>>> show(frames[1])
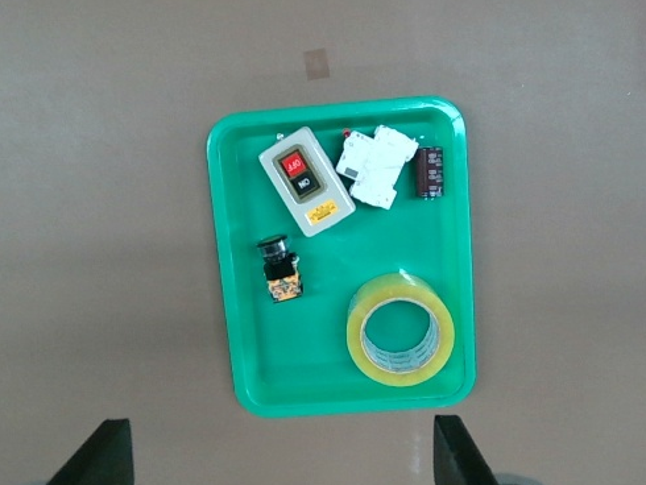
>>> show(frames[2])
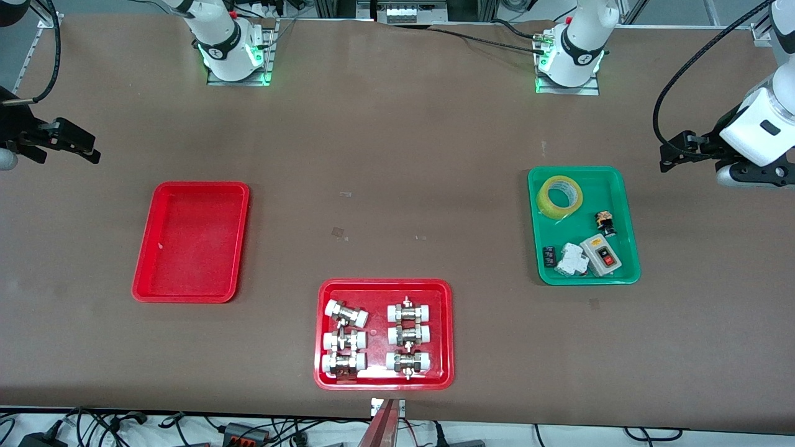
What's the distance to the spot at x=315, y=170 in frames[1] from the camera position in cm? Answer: 49.7
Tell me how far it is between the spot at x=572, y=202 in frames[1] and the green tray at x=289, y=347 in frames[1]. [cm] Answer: 34.8
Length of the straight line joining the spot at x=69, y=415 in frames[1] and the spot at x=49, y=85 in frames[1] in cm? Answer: 38.2
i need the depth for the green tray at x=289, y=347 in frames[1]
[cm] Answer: 58.2
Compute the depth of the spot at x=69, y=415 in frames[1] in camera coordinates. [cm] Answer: 60.5
